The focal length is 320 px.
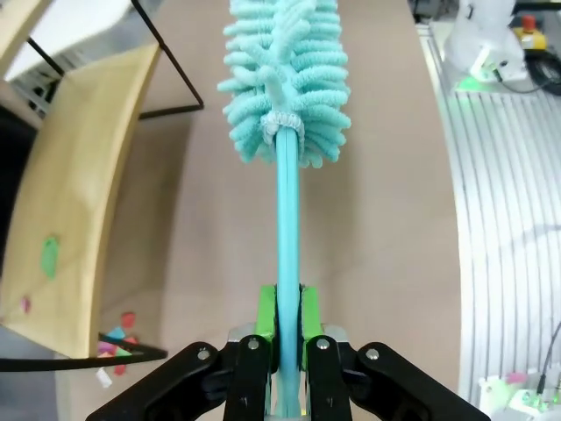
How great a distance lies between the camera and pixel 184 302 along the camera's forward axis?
1.365 ft

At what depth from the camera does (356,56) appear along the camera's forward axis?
492mm

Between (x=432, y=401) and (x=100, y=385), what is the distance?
1.698ft

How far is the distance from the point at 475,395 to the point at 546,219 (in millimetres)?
361

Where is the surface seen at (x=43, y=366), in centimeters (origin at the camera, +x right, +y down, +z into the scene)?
(-20.4, 12.6, 19.0)

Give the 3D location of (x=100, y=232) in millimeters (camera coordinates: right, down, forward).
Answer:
(-188, 17, 287)

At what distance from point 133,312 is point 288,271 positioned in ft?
1.293

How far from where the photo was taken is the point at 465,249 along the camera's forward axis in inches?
19.69

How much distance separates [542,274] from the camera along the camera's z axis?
451 millimetres

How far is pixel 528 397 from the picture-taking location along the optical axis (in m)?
0.364

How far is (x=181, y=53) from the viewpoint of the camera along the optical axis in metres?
0.573

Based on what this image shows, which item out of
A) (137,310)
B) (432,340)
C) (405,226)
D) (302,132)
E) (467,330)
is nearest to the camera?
(302,132)

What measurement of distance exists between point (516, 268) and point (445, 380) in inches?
11.20

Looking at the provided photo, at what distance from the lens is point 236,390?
0.080 m

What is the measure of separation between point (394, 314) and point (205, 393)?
12.67 inches

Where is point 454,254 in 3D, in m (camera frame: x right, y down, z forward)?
(0.220, 0.050, 0.371)

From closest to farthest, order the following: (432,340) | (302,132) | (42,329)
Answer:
(302,132), (42,329), (432,340)

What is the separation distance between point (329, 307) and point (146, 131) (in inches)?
16.88

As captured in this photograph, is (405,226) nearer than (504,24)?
Yes

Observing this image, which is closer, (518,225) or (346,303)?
(346,303)

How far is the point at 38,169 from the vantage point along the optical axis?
33.6 cm

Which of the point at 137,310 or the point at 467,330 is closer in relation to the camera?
the point at 137,310

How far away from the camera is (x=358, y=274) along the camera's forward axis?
1.272 ft
